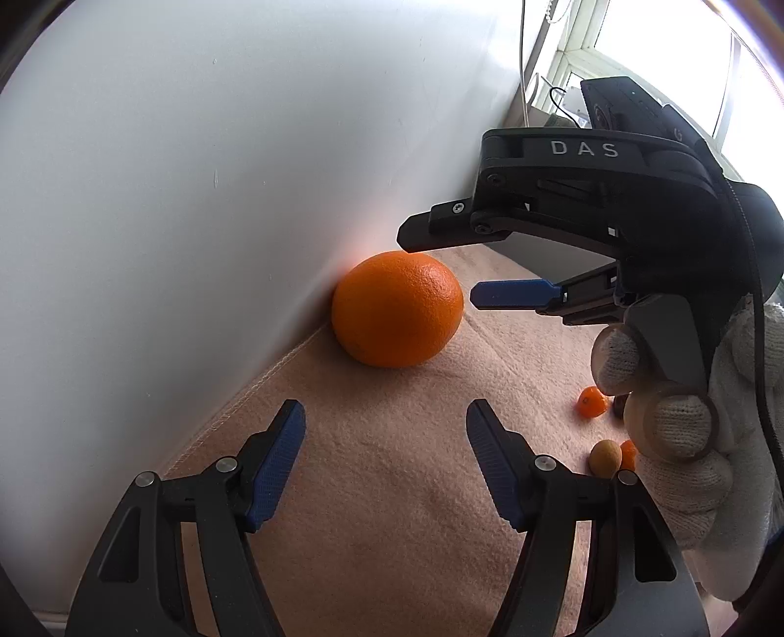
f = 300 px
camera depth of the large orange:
13 centimetres
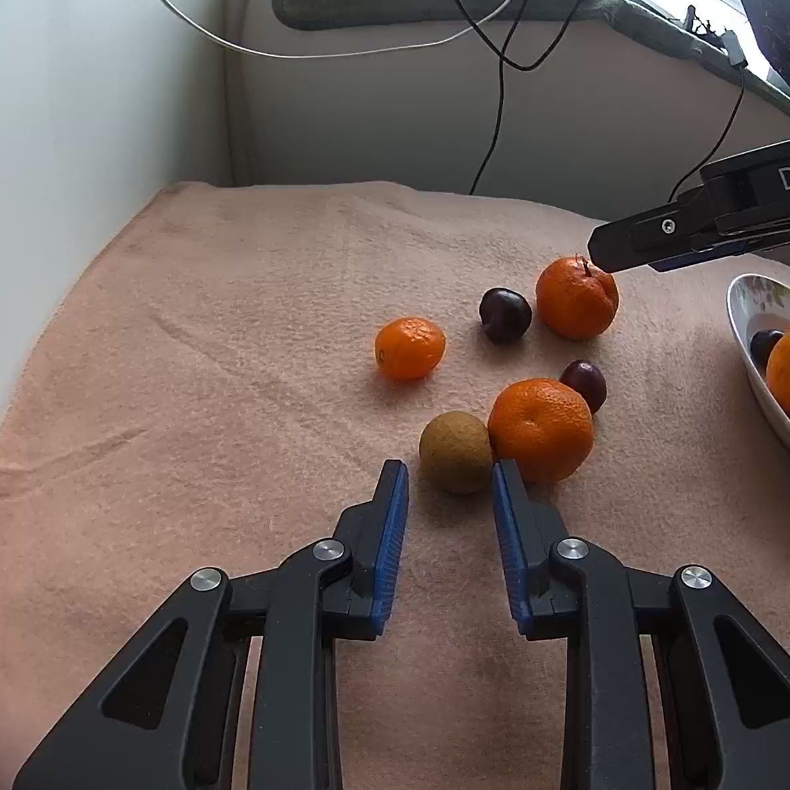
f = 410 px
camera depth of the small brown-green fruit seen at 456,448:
13 centimetres
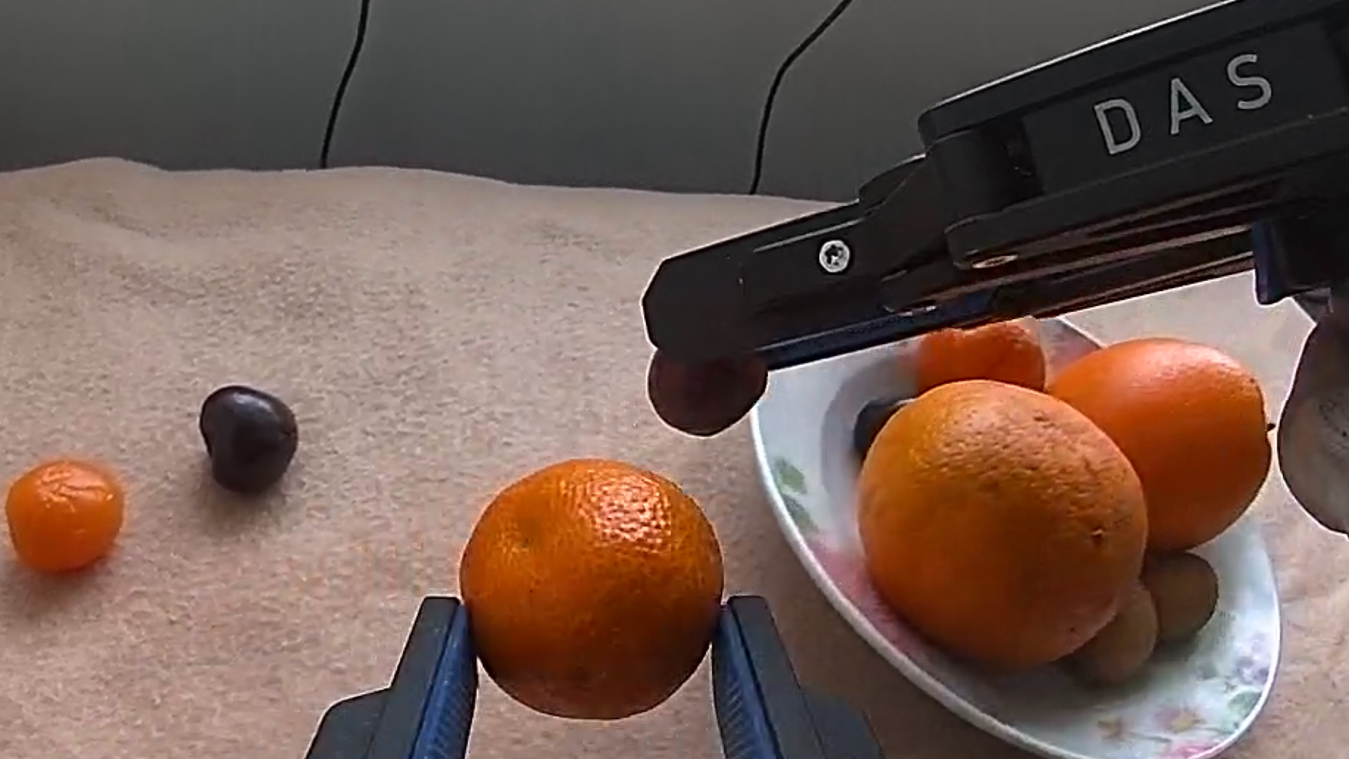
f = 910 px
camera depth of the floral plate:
19 centimetres
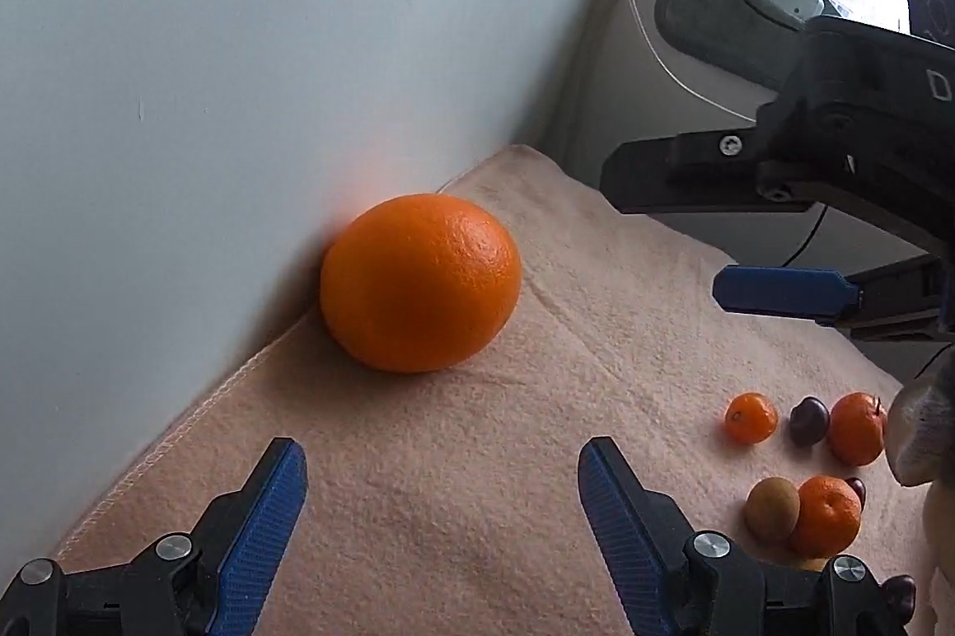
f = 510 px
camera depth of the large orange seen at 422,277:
15 centimetres
